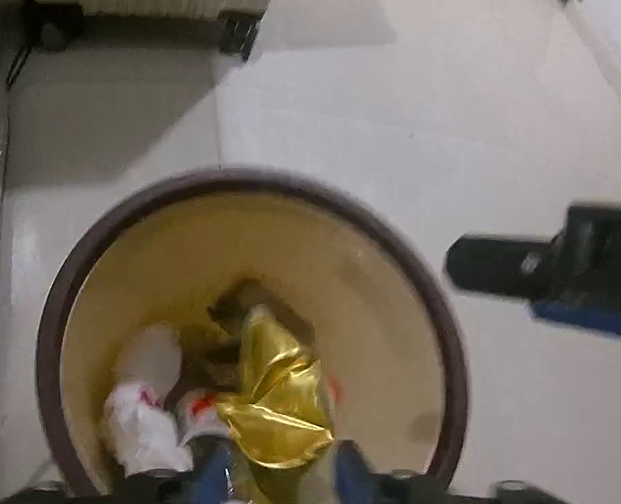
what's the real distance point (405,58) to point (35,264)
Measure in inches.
29.8 inches.
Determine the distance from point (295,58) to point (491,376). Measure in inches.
23.4 inches.
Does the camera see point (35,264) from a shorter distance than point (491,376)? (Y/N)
Y.
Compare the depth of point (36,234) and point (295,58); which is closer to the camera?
Point (36,234).
